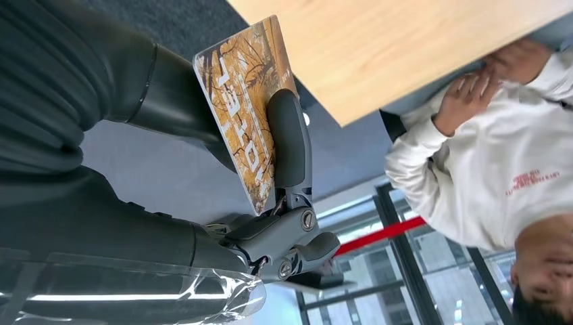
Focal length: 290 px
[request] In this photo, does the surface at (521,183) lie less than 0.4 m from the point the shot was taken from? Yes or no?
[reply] No
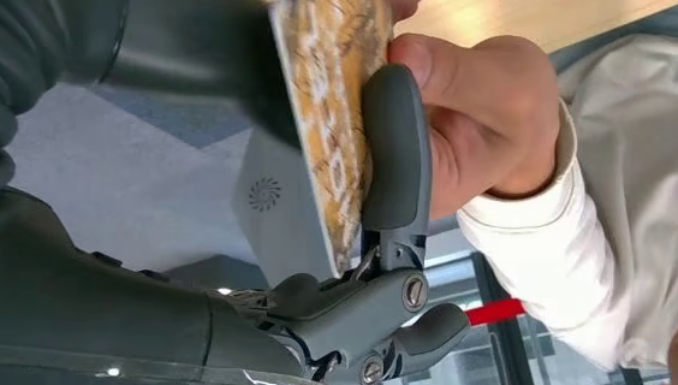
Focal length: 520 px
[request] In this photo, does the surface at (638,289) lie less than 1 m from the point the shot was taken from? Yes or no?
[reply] Yes
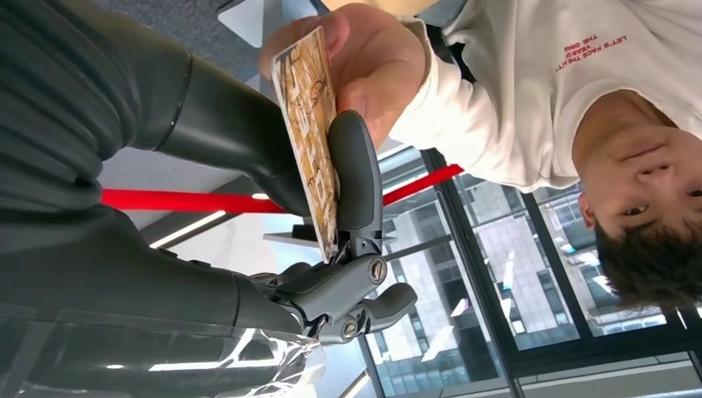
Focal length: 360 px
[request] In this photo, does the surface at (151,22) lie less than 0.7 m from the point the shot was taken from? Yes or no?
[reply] No
